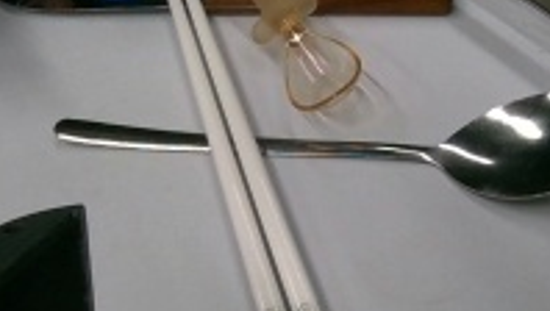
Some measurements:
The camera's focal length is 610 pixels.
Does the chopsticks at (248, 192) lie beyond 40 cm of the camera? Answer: no
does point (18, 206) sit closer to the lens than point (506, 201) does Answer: no
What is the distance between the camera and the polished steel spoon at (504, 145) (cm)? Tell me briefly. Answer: Maybe 16.9 cm.
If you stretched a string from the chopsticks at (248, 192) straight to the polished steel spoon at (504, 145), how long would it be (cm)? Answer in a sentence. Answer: The distance is about 7.9 cm.
